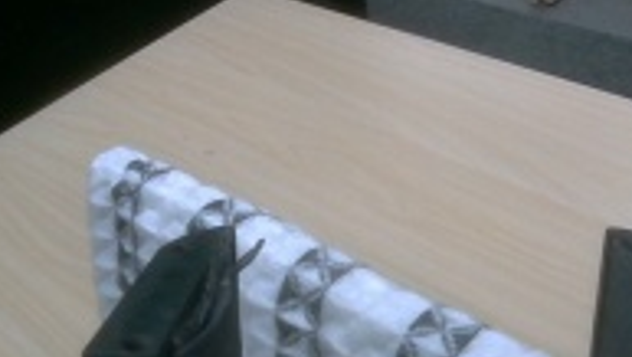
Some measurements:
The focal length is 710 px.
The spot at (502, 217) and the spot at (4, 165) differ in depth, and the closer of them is the spot at (502, 217).
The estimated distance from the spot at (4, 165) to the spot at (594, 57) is 138.0 centimetres.
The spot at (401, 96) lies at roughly 54.9 centimetres from the camera.
